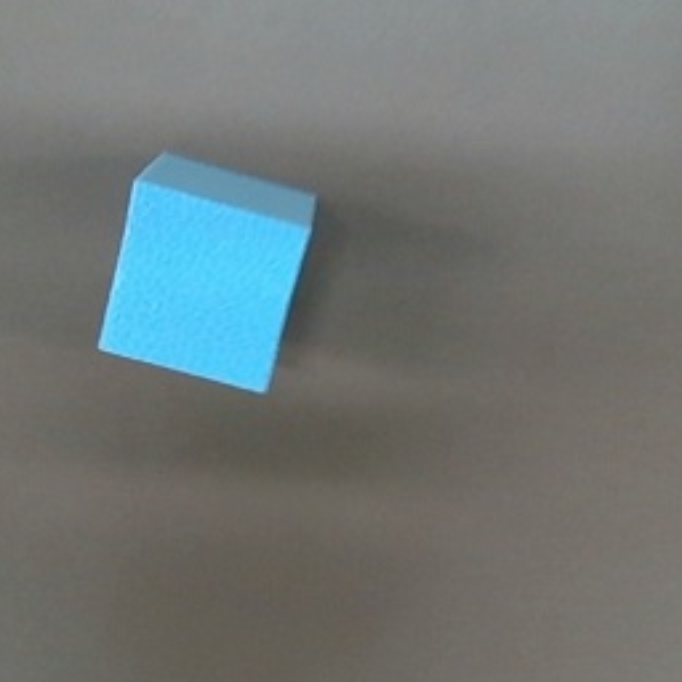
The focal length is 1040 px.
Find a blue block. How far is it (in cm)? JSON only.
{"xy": [214, 241], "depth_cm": 33.9}
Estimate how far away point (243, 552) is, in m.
0.45
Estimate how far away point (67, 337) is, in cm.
41.6
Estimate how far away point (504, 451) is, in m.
0.43
